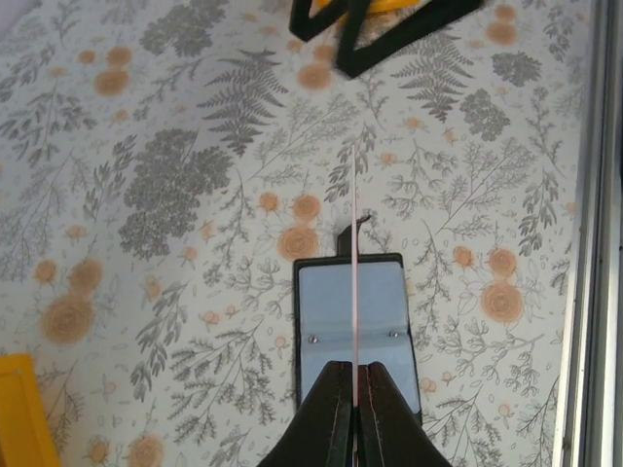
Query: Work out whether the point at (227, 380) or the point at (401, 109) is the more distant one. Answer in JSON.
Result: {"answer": "point at (401, 109)"}
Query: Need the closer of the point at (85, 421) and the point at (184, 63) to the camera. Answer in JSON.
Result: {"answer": "point at (85, 421)"}
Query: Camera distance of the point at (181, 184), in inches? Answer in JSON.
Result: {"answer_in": 17.8}
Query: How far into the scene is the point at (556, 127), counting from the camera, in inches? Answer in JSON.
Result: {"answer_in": 18.1}
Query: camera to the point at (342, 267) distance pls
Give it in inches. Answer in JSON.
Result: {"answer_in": 15.9}
